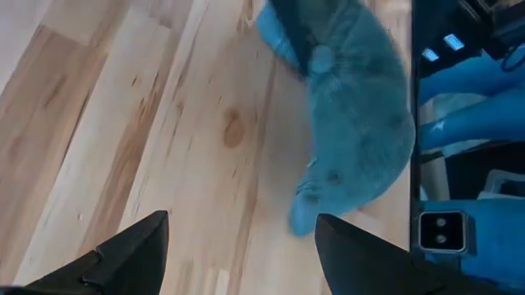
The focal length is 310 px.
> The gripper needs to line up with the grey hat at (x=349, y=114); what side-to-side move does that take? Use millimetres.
72 millimetres to the right
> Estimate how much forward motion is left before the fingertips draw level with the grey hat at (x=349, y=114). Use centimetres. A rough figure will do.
11 centimetres
